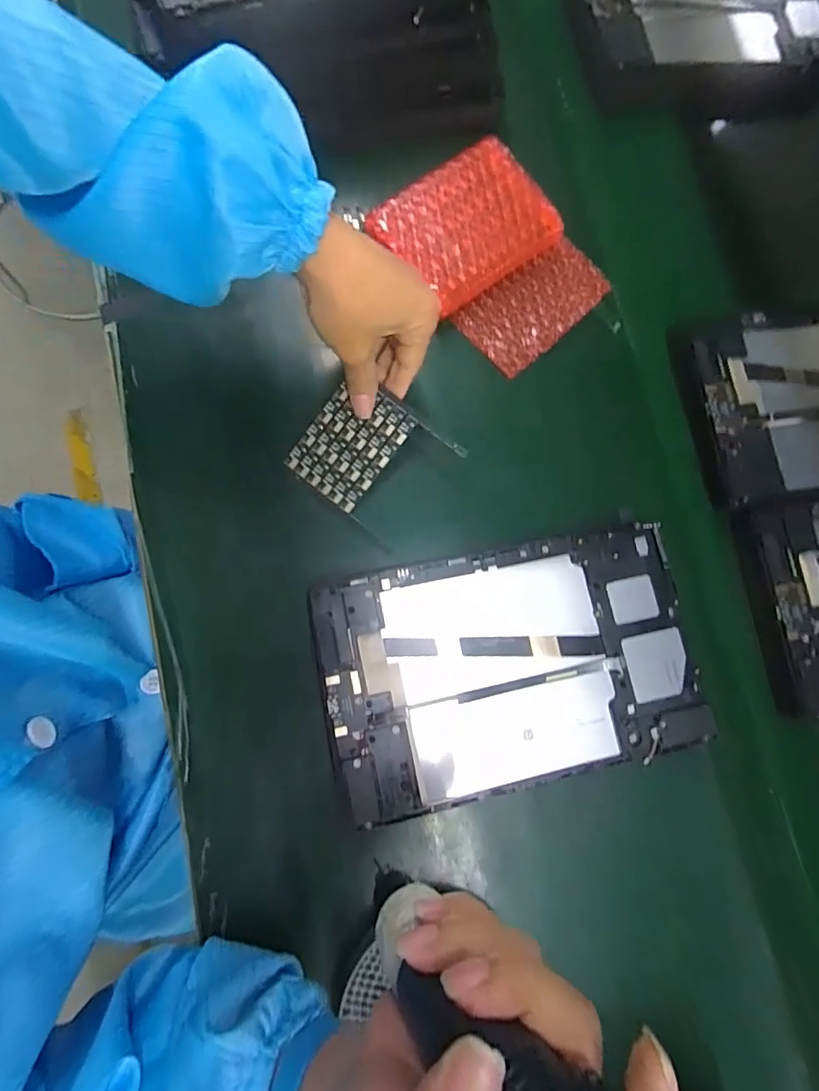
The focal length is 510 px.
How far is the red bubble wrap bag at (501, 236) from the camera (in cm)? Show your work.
Edge pixels: (424, 175), (559, 340)
Actual size ~ 16.2 cm
Size in pixels = sqrt((559 - 424)**2 + (340 - 175)**2) = 213 px
Depth = focal length * actual size / size in pixels = 510 * 16.2 / 213 = 38.8 cm
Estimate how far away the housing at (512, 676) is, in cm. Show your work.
Edge pixels: (325, 715), (682, 630)
Actual size ~ 23.5 cm
Size in pixels = sqrt((682 - 325)**2 + (715 - 630)**2) = 367 px
Depth = focal length * actual size / size in pixels = 510 * 23.5 / 367 = 32.7 cm
